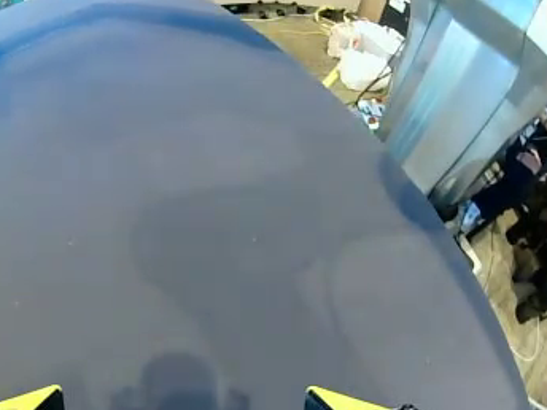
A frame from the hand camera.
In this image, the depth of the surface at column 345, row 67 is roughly 202.0 cm.
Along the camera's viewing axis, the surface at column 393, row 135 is 83.2 cm out.
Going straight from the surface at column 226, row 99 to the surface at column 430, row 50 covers 51.2 cm.
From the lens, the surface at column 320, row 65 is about 211.2 cm away.
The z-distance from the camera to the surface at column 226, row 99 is 49.2 cm.
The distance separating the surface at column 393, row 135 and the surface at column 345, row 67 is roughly 139.1 cm.
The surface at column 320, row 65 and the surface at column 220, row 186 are 198.6 cm apart.
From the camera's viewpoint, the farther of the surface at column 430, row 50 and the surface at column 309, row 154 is the surface at column 430, row 50.
